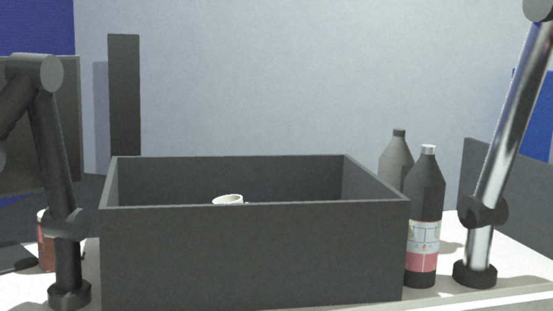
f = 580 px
1. I'd like the distance from the camera to the bottle located at (424, 219). Answer in a sentence.
From the lens, the bottle located at (424, 219) is about 1.24 metres away.
2. Guess how far the spot at pixel (342, 286) is from the lens. Answer in a sentence.
The distance from the camera to the spot at pixel (342, 286) is 1.18 metres.
3. Compare the depth of the spot at pixel (94, 262) and the spot at pixel (243, 307). Which is farther? Answer in a sentence.
Of the spot at pixel (94, 262) and the spot at pixel (243, 307), the one farther from the camera is the spot at pixel (94, 262).
4. How far away from the viewer does the spot at pixel (406, 281) sit? Answer in a sentence.
The estimated depth of the spot at pixel (406, 281) from the camera is 1.28 metres.
5. Range to the spot at pixel (62, 209)? Answer in a sentence.
In this image, the depth of the spot at pixel (62, 209) is roughly 1.08 metres.
6. Can you tell how far the spot at pixel (466, 292) is from the camera? Answer in a sentence.
The distance from the camera to the spot at pixel (466, 292) is 1.26 metres.
7. dist the bottle located at (424, 219) to the spot at pixel (94, 262)? Answer in a sentence.
The estimated distance from the spot at pixel (94, 262) to the bottle located at (424, 219) is 0.75 metres.
